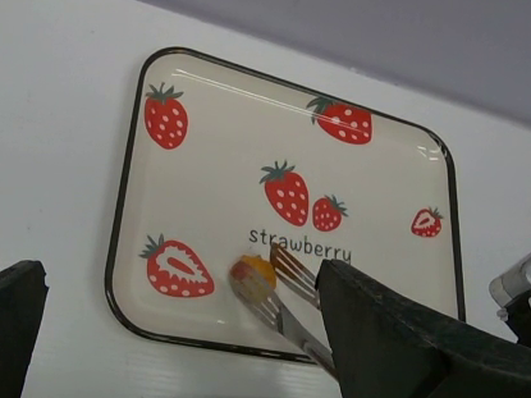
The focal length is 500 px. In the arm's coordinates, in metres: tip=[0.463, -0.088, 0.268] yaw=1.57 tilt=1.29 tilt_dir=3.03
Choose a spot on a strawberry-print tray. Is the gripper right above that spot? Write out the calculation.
Strawberry-print tray: pixel (246, 161)
Going straight down, the gripper lands at: (75, 354)
Gap right in the picture ≈ 0.140 m
Gap up in the picture ≈ 0.176 m
Picture right, in the arm's axes = (cos(yaw), sin(yaw)) = (cos(1.57), sin(1.57)) = (0.001, 1.000)
Picture up, in the arm's axes = (-sin(yaw), cos(yaw)) = (-1.000, 0.001)
Move = gap right * picture right + gap up * picture up = 0.140 * (0.001, 1.000) + 0.176 * (-1.000, 0.001) = (-0.176, 0.140) m
New position = tip + move = (0.463, -0.088) + (-0.176, 0.140) = (0.287, 0.052) m
Distance to move = sqrt((-0.176)^2 + 0.140^2) = 0.225 m
Lined up (within 0.02 m)? 0.225 >= 0.02, so no
